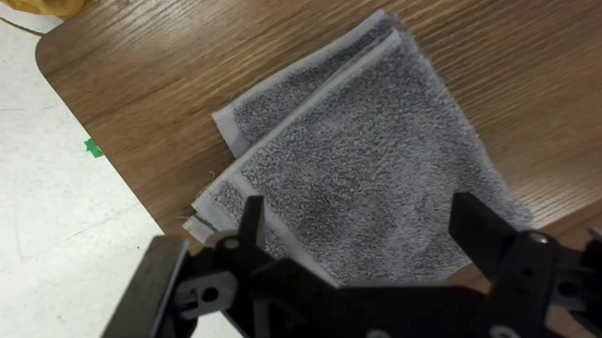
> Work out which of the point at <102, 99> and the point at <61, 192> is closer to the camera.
The point at <102, 99>
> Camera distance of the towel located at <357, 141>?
Approximately 208 mm
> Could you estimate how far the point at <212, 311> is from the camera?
Approximately 114 mm
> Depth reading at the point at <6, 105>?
Approximately 829 mm
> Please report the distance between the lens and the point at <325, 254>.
Approximately 229 mm
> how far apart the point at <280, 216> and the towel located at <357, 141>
Approximately 66 mm
